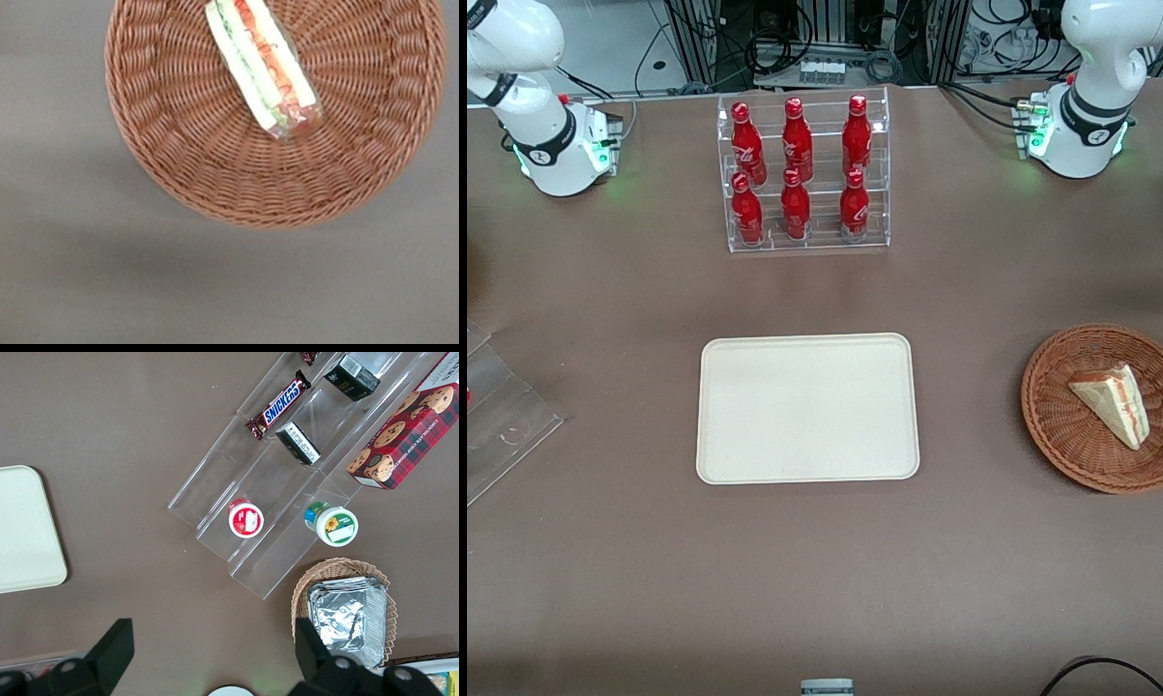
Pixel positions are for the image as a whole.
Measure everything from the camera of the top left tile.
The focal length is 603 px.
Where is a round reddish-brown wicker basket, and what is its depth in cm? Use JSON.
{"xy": [177, 163], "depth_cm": 57.0}
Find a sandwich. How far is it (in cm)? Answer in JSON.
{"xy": [264, 62], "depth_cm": 48.0}
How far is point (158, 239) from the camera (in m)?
0.63
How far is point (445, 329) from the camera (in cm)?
63.8
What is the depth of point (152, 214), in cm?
62.4
